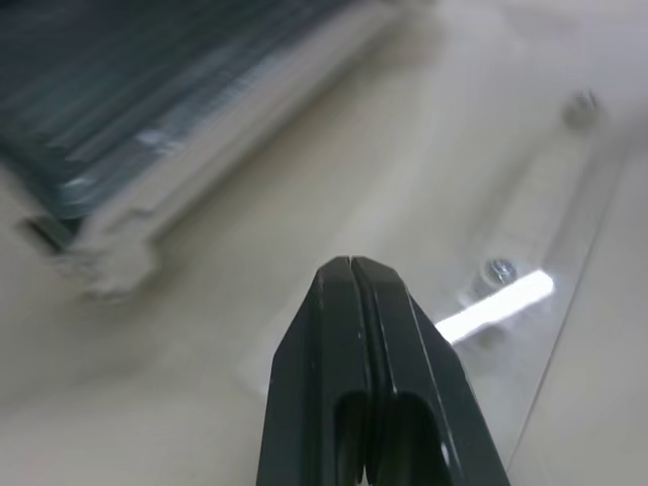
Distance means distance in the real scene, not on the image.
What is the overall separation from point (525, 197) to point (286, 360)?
140 mm

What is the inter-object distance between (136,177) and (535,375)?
14.1cm

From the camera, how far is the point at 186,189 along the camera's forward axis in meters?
0.142

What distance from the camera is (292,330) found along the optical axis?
2.78 inches

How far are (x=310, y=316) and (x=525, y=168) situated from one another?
0.146 meters

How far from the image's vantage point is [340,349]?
0.061 metres

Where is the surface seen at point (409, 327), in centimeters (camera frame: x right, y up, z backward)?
(1.4, -1.4, -6.7)

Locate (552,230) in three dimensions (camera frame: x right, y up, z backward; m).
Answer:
(0.088, 0.006, -0.153)

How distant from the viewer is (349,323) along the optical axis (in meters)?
0.066

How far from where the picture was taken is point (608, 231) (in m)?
0.150

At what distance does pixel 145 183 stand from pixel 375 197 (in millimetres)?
93

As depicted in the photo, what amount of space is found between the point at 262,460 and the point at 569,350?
0.111 m

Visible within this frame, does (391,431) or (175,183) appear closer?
(391,431)

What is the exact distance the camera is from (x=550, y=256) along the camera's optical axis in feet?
0.478

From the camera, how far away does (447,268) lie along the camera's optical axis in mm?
147

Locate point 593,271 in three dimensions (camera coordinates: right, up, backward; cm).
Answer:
(9.6, -1.0, -14.0)

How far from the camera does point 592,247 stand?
5.77 inches

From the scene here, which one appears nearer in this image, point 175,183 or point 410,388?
point 410,388

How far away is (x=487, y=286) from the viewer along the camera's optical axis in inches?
5.52

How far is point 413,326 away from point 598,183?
14.6cm
